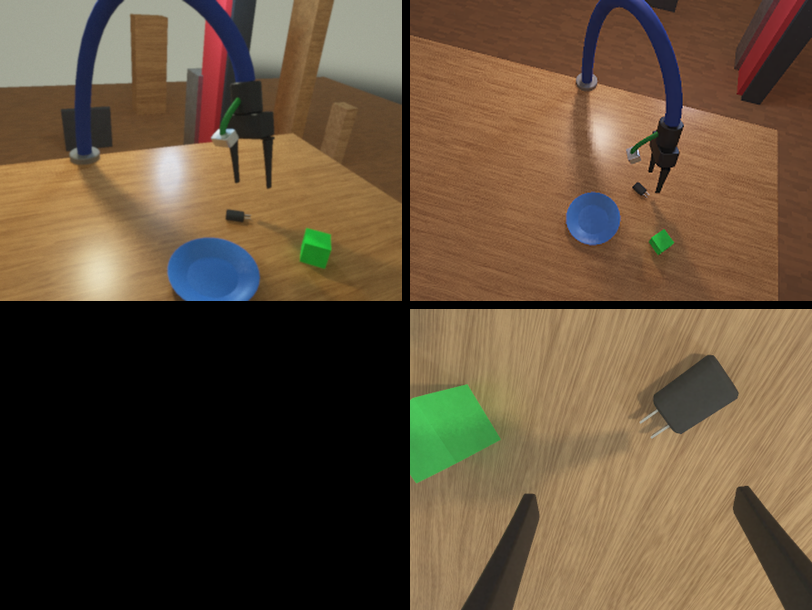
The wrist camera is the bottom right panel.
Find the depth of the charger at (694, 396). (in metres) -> It's roughly 0.189 m from the lens.
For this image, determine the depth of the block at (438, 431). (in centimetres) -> 22.4 cm.
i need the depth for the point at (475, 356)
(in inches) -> Looks like 9.8 in.
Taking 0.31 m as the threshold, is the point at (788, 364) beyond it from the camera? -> no
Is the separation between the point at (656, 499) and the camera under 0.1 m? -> no
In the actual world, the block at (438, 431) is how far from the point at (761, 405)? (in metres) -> 0.217 m
